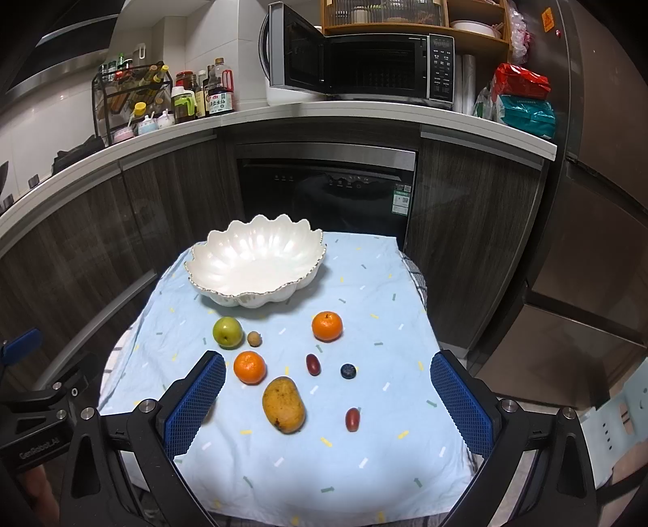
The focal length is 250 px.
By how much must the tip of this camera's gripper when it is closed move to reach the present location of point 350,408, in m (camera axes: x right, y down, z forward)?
(0.027, 0.126, 0.158)

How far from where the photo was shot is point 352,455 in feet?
0.774

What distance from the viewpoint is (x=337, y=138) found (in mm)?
576

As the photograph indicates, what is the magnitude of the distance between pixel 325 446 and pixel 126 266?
67.0 cm

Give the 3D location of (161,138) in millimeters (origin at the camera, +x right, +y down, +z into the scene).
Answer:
(-452, -382, 484)

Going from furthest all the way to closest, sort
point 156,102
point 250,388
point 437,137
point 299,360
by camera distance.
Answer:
1. point 156,102
2. point 437,137
3. point 299,360
4. point 250,388

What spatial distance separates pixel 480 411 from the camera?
6.3cm

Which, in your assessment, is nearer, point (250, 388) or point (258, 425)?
point (258, 425)

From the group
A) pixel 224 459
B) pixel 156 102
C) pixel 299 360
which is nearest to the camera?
pixel 224 459

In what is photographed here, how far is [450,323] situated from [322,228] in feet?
1.734

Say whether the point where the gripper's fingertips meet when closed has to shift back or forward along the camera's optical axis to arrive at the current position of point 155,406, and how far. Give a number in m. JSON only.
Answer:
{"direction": "back", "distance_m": 0.067}

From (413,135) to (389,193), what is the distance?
0.169 m

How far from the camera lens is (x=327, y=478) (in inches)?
8.38

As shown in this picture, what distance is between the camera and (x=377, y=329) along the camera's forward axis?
0.389 meters

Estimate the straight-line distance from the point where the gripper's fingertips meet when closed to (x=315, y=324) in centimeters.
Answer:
24.4

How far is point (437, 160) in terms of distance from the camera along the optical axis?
501 millimetres

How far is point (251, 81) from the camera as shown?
720mm

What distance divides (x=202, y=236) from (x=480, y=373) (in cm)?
104.2

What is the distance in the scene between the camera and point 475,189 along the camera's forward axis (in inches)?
19.49

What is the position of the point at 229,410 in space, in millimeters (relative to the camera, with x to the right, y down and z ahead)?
(-130, 172, 278)

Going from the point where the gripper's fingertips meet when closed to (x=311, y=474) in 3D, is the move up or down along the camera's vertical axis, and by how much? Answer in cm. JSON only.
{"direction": "down", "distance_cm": 18.1}

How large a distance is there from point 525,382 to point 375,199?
0.772 m

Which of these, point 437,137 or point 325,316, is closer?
point 325,316

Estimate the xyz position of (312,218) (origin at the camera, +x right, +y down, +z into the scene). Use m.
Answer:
(-0.047, -0.192, 0.764)

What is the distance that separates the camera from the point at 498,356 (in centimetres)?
58.9

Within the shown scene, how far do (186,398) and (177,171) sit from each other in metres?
0.754

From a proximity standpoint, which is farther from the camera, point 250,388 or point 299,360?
point 299,360
